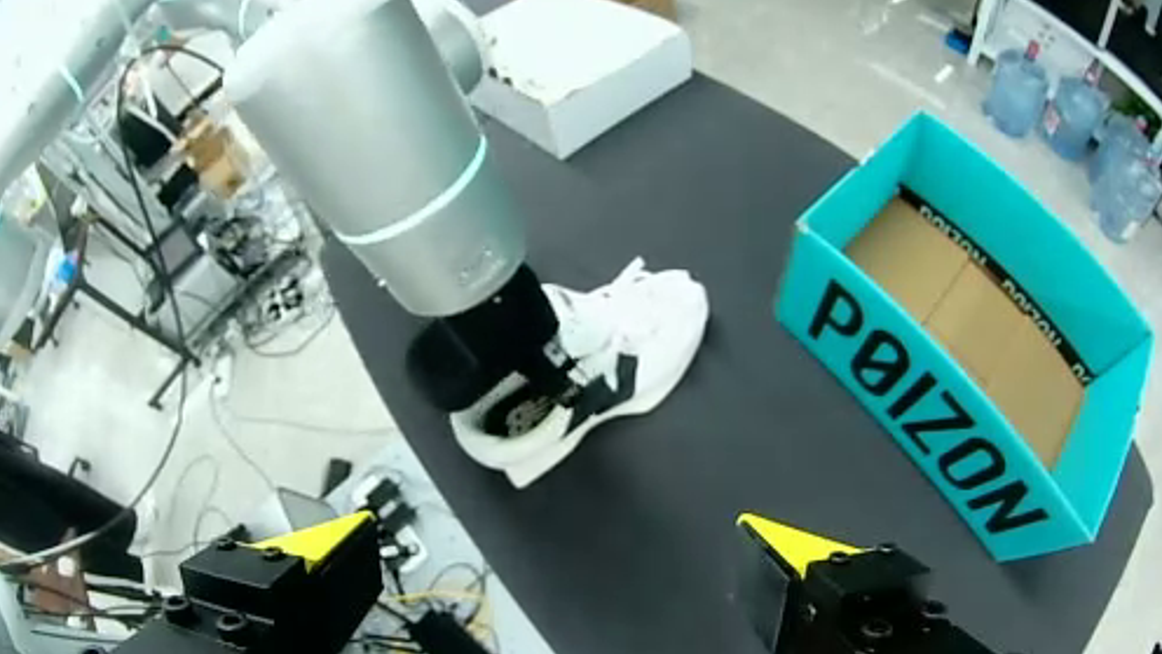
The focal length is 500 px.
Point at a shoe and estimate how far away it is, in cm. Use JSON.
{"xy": [631, 334], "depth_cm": 47.2}
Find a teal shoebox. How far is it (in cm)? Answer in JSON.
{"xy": [942, 294], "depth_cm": 47.0}
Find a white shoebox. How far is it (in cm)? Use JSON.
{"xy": [579, 59], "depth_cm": 66.1}
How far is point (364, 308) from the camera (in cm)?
66.2
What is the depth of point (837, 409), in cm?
46.0
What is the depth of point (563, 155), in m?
0.694
